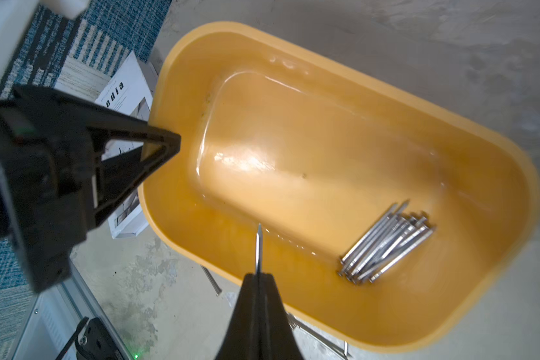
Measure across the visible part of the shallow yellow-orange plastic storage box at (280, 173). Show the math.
Physical size ≈ 25.1 cm
Endpoints: (150, 115), (501, 273)
Size in the image = √((501 - 150)² + (273 - 115)²) = 385 px
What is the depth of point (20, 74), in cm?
34.7
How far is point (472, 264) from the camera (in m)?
0.154
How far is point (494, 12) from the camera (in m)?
0.209
